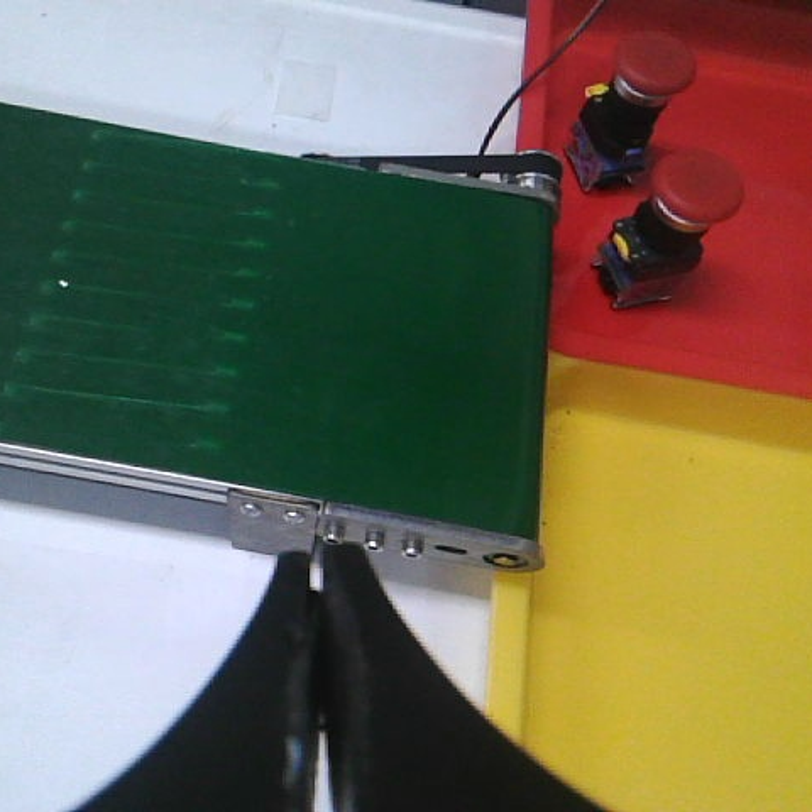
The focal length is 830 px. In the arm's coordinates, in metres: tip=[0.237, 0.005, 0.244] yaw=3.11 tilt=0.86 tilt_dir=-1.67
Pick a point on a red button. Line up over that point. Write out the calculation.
Red button: at (655, 63)
Where the gripper would land: (292, 761)
Offset right in the picture ~ 0.165 m
Offset up in the picture ~ 0.285 m
Picture right, in the arm's axes = (cos(yaw), sin(yaw)) = (cos(3.11), sin(3.11)) = (-1.000, 0.032)
Picture up, in the arm's axes = (-sin(yaw), cos(yaw)) = (-0.032, -1.000)
Move = offset right * picture right + offset up * picture up = 0.165 * (-1.000, 0.032) + 0.285 * (-0.032, -1.000) = (-0.174, -0.280) m
New position = tip + move = (0.237, 0.005) + (-0.174, -0.280) = (0.063, -0.275) m
Distance to move = sqrt((-0.174)**2 + (-0.280)**2) = 0.330 m
Already lined up (within 0.02 m)? 0.330 >= 0.02, so no
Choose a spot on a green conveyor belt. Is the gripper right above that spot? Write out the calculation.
Green conveyor belt: at (17, 274)
Where the gripper would land: (292, 761)
Offset right in the picture ~ -0.107 m
Offset up in the picture ~ 0.164 m
Picture right, in the arm's axes = (cos(yaw), sin(yaw)) = (cos(3.11), sin(3.11)) = (-1.000, 0.032)
Picture up, in the arm's axes = (-sin(yaw), cos(yaw)) = (-0.032, -1.000)
Move = offset right * picture right + offset up * picture up = -0.107 * (-1.000, 0.032) + 0.164 * (-0.032, -1.000) = (0.102, -0.167) m
New position = tip + move = (0.237, 0.005) + (0.102, -0.167) = (0.339, -0.162) m
Distance to move = sqrt(0.102**2 + (-0.167)**2) = 0.196 m
Lined up (within 0.02 m)? 0.196 >= 0.02, so no
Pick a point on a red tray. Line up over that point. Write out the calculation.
Red tray: at (765, 317)
Where the gripper would land: (292, 761)
Offset right in the picture ~ 0.235 m
Offset up in the picture ~ 0.199 m
Picture right, in the arm's axes = (cos(yaw), sin(yaw)) = (cos(3.11), sin(3.11)) = (-1.000, 0.032)
Picture up, in the arm's axes = (-sin(yaw), cos(yaw)) = (-0.032, -1.000)
Move = offset right * picture right + offset up * picture up = 0.235 * (-1.000, 0.032) + 0.199 * (-0.032, -1.000) = (-0.241, -0.191) m
New position = tip + move = (0.237, 0.005) + (-0.241, -0.191) = (-0.004, -0.186) m
Distance to move = sqrt((-0.241)**2 + (-0.191)**2) = 0.308 m
Already lined up (within 0.02 m)? 0.308 >= 0.02, so no
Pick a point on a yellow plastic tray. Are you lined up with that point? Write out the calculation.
Yellow plastic tray: at (679, 655)
Where the gripper would land: (292, 761)
Offset right in the picture ~ 0.158 m
Offset up in the picture ~ 0.037 m
Picture right, in the arm's axes = (cos(yaw), sin(yaw)) = (cos(3.11), sin(3.11)) = (-1.000, 0.032)
Picture up, in the arm's axes = (-sin(yaw), cos(yaw)) = (-0.032, -1.000)
Move = offset right * picture right + offset up * picture up = 0.158 * (-1.000, 0.032) + 0.037 * (-0.032, -1.000) = (-0.159, -0.032) m
New position = tip + move = (0.237, 0.005) + (-0.159, -0.032) = (0.078, -0.027) m
Distance to move = sqrt((-0.159)**2 + (-0.032)**2) = 0.162 m
Lined up (within 0.02 m)? 0.162 >= 0.02, so no
